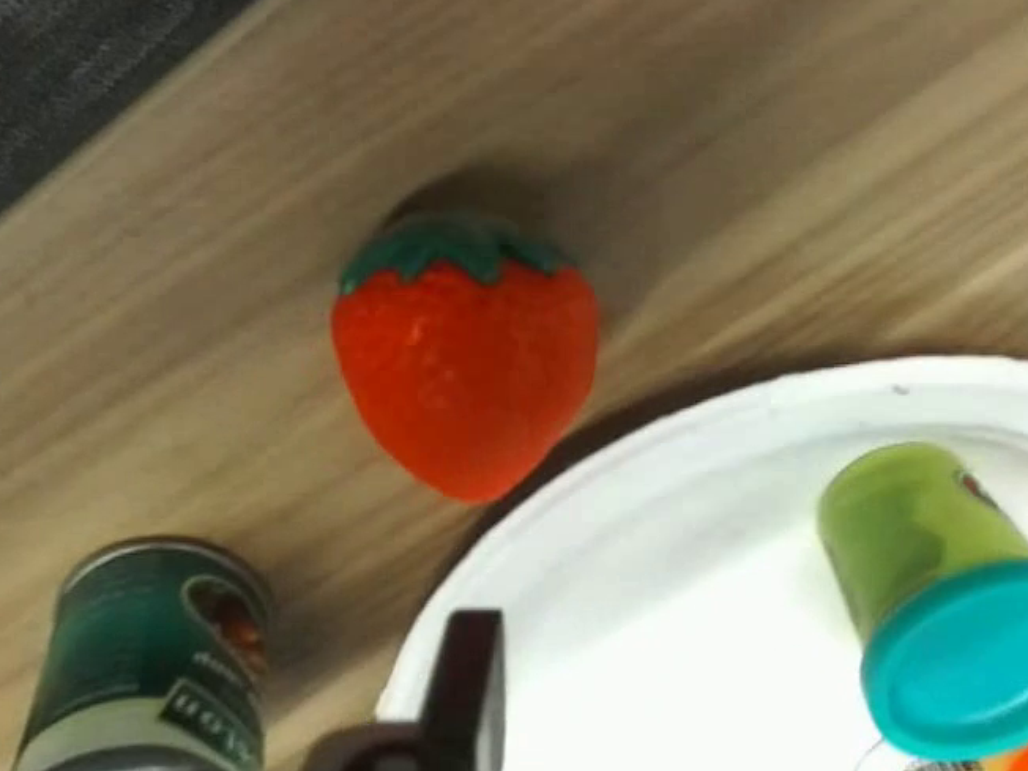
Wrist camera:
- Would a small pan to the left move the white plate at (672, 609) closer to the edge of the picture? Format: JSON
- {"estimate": "yes"}
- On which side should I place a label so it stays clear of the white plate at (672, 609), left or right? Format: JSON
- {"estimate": "left"}
